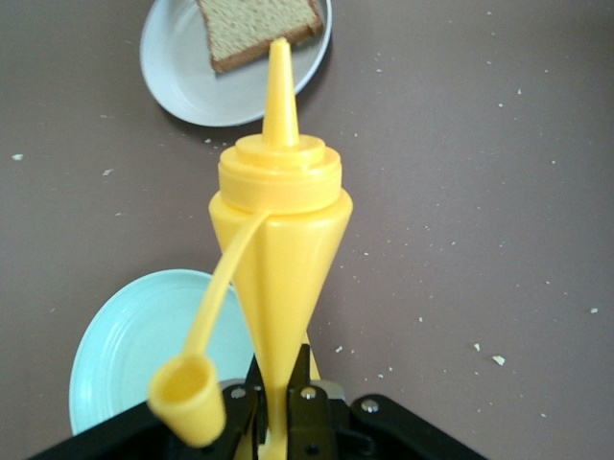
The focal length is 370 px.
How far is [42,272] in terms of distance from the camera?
0.389 meters

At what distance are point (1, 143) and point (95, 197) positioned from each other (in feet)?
0.525

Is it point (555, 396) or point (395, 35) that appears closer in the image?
point (555, 396)

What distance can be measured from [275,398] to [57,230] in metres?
0.377

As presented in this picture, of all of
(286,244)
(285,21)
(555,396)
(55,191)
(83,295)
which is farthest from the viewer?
(55,191)

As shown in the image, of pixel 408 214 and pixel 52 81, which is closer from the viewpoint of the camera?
pixel 408 214

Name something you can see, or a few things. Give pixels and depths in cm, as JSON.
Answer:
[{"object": "bottle", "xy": [283, 241], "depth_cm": 10.7}, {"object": "beige plate", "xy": [182, 66], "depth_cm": 38.9}]

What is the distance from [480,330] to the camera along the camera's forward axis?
28.8cm

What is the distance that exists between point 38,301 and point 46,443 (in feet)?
0.450

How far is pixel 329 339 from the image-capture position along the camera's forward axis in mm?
312

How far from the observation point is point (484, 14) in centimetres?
33.4

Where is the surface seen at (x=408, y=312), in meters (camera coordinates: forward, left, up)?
(0.302, -0.080, -0.066)

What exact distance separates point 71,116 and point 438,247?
0.422m

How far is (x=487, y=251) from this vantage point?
0.974 ft

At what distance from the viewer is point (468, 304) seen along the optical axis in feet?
0.961

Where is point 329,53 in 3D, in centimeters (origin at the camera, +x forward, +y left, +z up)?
(36.2, -2.0, 17.5)

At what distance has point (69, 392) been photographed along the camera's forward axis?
0.328 m

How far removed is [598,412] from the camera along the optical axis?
10.30 inches
